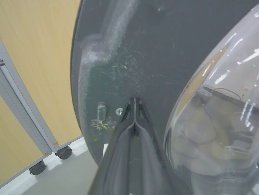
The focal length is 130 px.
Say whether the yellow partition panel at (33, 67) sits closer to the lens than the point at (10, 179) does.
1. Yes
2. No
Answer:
1
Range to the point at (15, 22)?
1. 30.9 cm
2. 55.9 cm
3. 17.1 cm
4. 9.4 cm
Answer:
1
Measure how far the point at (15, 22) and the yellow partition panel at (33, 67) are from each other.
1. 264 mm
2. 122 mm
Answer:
2
